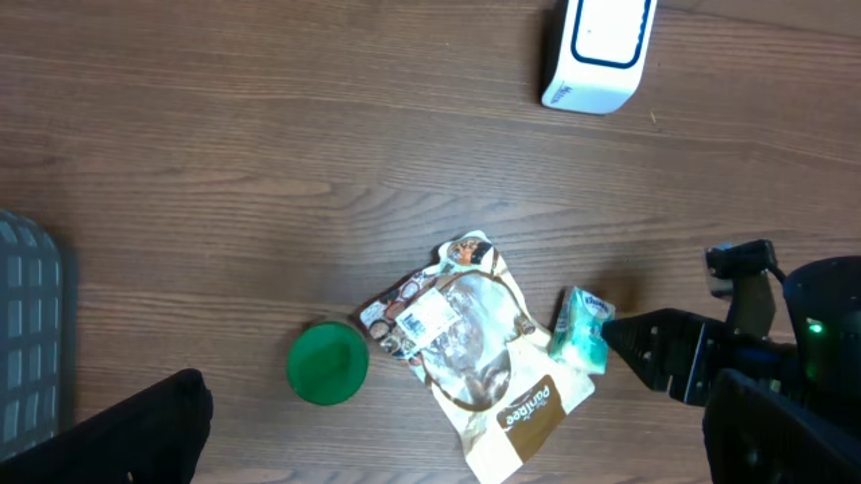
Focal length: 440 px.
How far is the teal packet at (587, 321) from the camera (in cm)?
44.0
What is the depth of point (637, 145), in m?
0.499
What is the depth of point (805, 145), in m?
0.529
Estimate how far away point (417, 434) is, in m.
0.441
